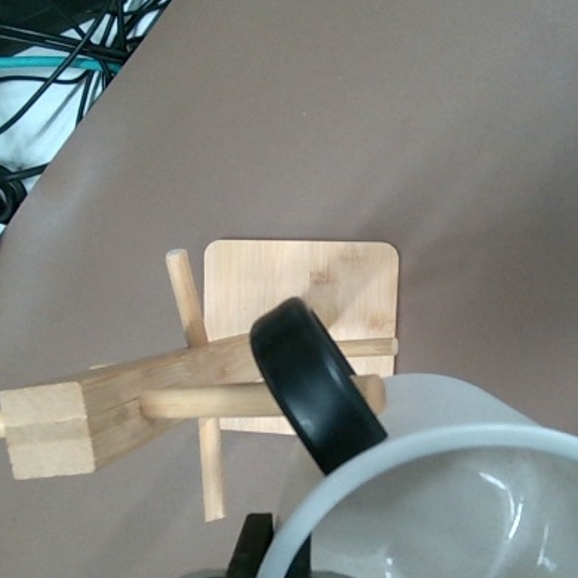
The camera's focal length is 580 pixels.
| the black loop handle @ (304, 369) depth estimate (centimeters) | 11.8 |
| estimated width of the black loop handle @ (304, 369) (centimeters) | 1.7 |
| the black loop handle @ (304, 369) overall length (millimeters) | 35 |
